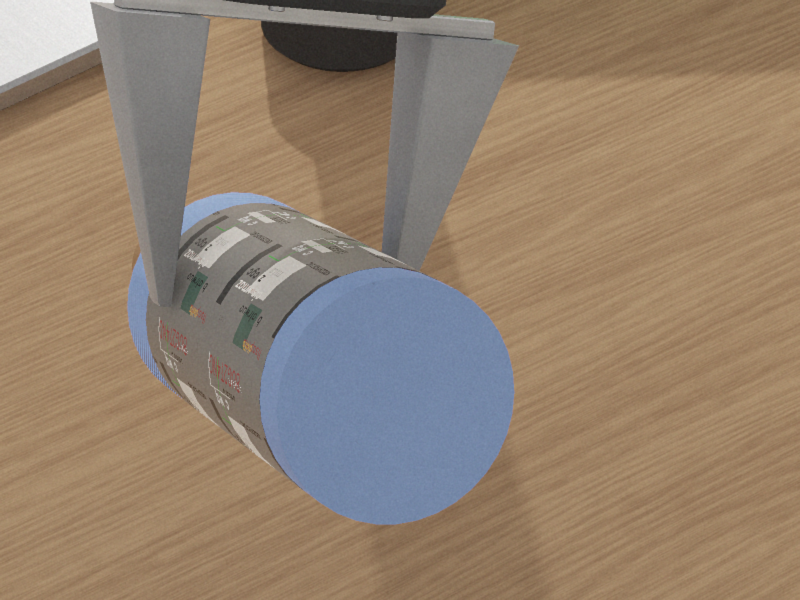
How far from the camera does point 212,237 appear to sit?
0.936m

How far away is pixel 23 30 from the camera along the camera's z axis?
1.274 m

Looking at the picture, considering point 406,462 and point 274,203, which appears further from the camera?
point 274,203

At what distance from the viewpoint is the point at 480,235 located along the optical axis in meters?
1.194

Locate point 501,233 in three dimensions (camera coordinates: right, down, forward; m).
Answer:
(0.039, -0.026, 1.195)

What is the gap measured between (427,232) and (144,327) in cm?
9.3

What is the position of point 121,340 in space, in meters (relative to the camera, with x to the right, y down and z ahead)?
(-0.103, 0.015, 1.145)

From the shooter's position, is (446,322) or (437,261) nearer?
(446,322)

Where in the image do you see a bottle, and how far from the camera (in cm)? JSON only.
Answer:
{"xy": [328, 359], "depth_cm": 84.0}

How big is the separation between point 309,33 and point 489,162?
0.313ft

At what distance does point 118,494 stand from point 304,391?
0.257m

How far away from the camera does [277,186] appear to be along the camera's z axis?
121.6cm

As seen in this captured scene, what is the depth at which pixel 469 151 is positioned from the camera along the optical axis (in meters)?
0.949

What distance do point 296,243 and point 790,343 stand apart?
30.6 cm

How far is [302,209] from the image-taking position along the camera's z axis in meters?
1.205

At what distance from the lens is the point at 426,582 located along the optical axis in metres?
1.051

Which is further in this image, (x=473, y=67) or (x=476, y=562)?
(x=476, y=562)

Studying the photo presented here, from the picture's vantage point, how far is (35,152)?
1.231 m
